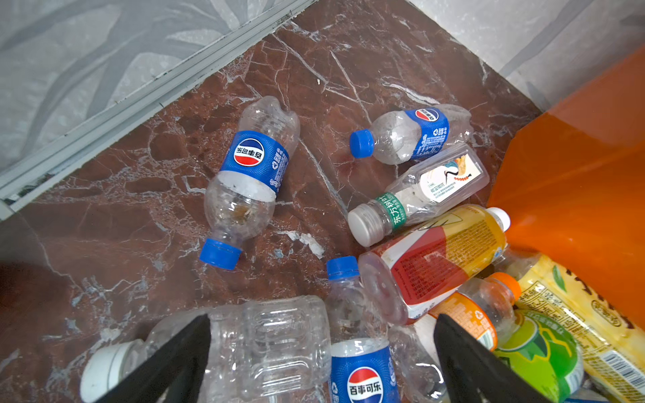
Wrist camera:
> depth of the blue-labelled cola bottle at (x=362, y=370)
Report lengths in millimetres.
169
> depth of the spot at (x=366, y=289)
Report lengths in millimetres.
212
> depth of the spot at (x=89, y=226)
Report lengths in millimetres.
206
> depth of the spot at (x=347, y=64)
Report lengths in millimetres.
345
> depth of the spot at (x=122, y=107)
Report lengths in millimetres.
292
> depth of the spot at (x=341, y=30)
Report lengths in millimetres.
366
